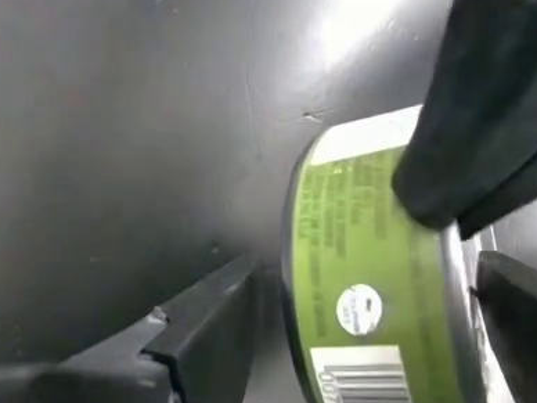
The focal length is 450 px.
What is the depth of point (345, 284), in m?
0.078
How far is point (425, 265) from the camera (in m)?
0.072
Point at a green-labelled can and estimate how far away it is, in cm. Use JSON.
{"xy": [379, 317], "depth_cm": 7.5}
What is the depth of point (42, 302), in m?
0.131
